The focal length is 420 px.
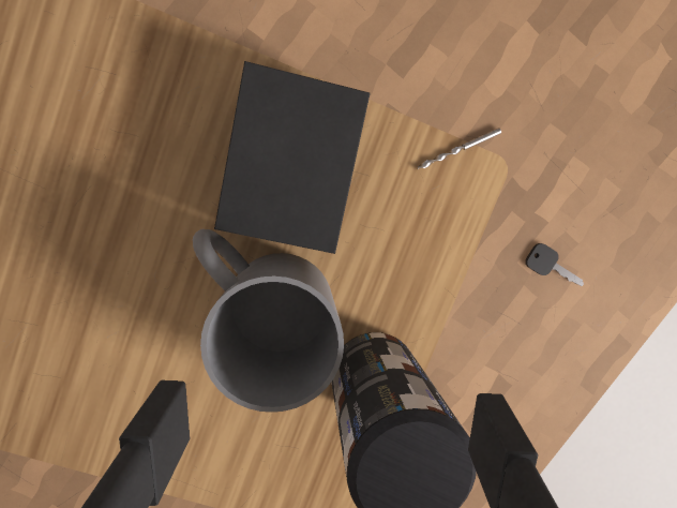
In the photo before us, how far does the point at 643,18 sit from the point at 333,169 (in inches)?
10.29

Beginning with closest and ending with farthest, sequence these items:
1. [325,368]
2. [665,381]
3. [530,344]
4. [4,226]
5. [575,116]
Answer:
[325,368] < [4,226] < [575,116] < [530,344] < [665,381]

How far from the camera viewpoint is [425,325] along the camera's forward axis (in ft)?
1.055

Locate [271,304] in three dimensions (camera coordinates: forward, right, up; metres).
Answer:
(0.304, -0.049, -0.037)

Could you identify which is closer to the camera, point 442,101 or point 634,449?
point 442,101

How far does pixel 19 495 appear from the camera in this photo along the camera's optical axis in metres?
0.313

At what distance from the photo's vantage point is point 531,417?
341 millimetres

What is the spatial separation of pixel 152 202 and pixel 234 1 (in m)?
0.146

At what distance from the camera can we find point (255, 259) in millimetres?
299

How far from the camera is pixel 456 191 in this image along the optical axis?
30.8 cm

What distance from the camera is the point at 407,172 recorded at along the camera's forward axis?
30.3 centimetres

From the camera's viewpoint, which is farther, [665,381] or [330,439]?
[665,381]

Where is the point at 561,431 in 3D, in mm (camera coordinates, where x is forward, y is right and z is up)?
(346, 186, -148)

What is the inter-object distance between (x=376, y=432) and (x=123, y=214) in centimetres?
22.2

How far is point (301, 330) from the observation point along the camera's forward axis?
1.014 feet

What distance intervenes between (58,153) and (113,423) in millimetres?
198

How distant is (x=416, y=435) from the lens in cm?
20.0
